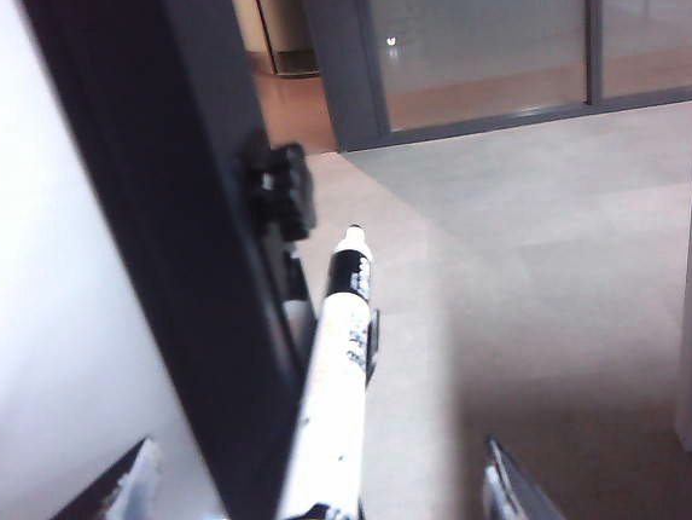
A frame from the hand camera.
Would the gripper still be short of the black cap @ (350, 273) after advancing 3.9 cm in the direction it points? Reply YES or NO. YES
